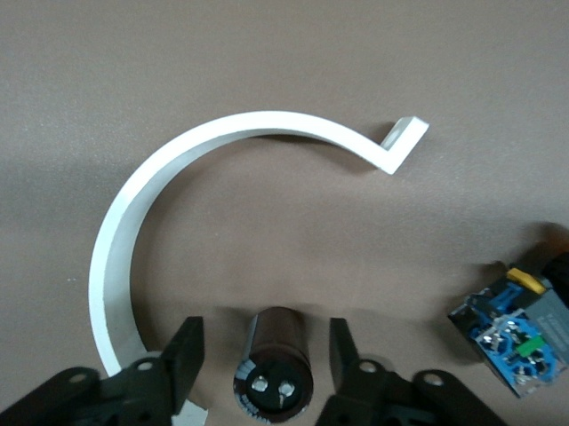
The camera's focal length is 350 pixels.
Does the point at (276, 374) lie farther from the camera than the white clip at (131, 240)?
nope
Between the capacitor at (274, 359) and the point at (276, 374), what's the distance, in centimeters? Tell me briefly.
Best guess: 0.5 cm.
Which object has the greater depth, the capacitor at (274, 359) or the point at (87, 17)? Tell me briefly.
The point at (87, 17) is the farther one.
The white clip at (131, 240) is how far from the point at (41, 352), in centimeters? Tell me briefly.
Approximately 8.0 cm.
